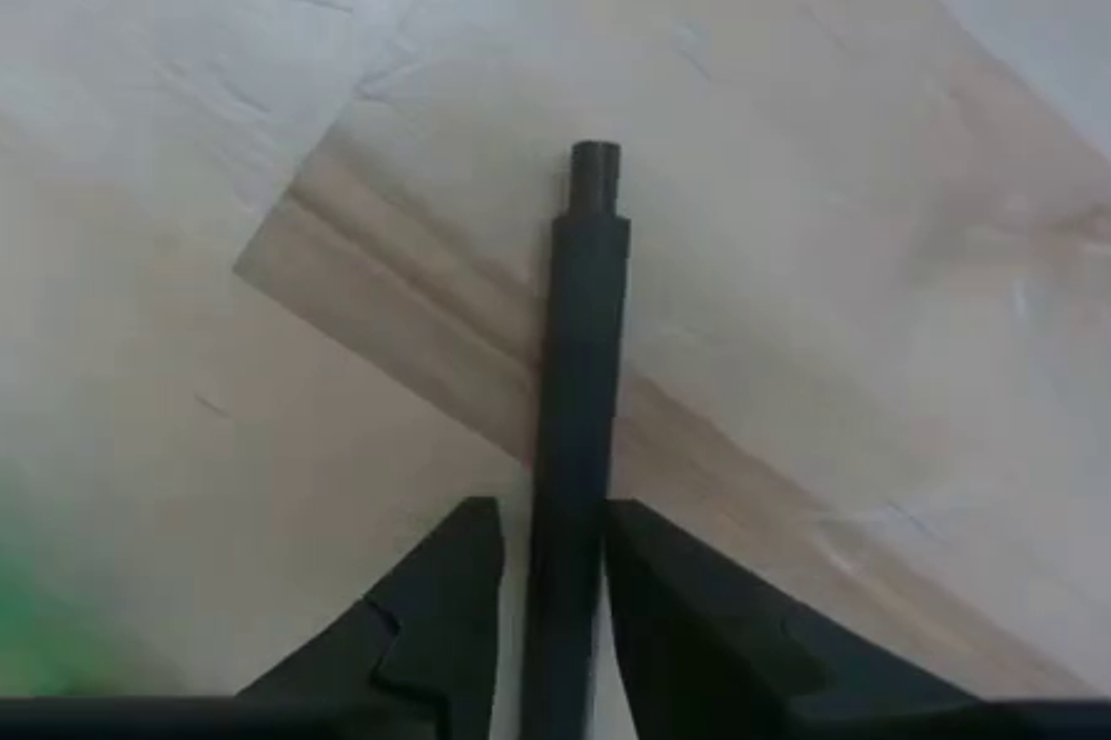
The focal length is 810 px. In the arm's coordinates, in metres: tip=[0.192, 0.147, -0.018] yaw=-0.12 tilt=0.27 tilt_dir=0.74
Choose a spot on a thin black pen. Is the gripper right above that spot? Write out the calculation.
Thin black pen: pixel (572, 413)
Spot straight below the gripper: (553, 531)
Error right in the image ≈ 0.002 m
Error up in the image ≈ 0.016 m
Image right, in the arm's axes = (cos(yaw), sin(yaw)) = (cos(-0.12), sin(-0.12)) = (0.993, -0.120)
Image up, in the arm's axes = (-sin(yaw), cos(yaw)) = (0.120, 0.993)
Move = error right × image right + error up × image up = 0.002 × (0.993, -0.120) + 0.016 × (0.120, 0.993) = (0.004, 0.016) m
Goal = tip + move = (0.192, 0.147) + (0.004, 0.016) = (0.196, 0.163) m
Length of the move = √(0.004² + 0.016²) = 0.016 m
Lined up (within 0.02 m)? 0.016 < 0.02, so yes
